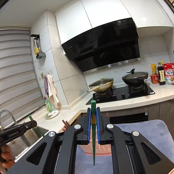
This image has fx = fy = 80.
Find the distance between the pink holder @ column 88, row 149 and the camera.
0.323 m.

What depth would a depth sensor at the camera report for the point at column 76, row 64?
1.245 m.

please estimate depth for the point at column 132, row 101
0.644 m.

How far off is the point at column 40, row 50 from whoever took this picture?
0.874 m.

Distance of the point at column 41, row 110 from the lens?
1.026 m.

